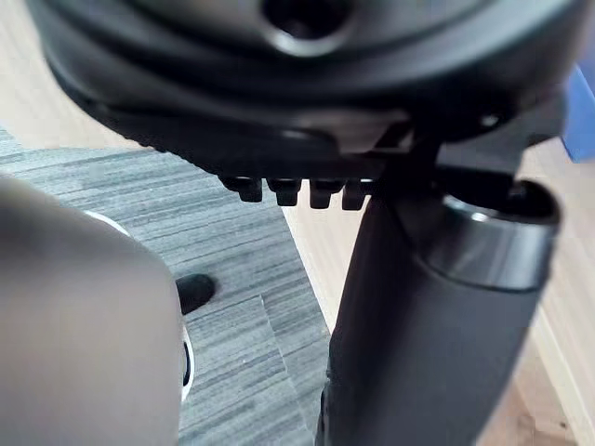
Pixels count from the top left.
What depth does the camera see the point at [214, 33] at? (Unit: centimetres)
about 3.6 cm
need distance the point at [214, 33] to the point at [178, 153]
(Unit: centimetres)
about 3.0 cm
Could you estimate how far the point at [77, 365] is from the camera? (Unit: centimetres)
about 7.5 cm
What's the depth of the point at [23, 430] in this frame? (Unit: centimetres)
about 6.2 cm
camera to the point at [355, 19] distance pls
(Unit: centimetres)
about 3.5 cm
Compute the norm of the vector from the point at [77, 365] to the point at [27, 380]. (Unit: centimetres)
about 1.2 cm
